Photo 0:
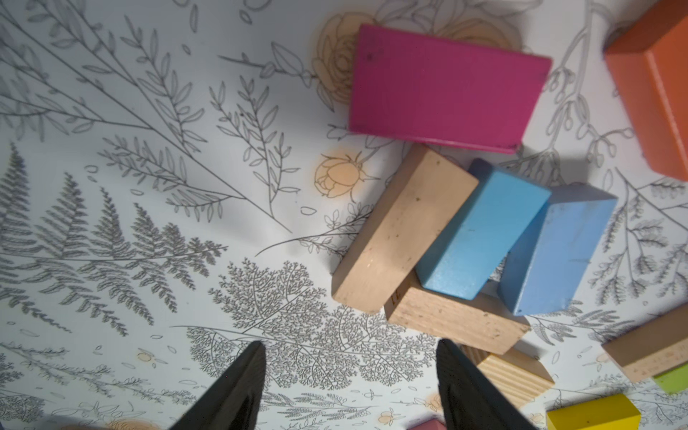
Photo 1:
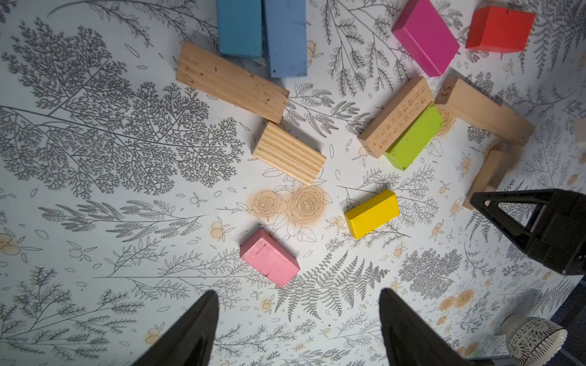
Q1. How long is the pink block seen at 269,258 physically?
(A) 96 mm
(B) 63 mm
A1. B

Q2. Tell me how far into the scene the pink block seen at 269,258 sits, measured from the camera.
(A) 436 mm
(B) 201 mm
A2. B

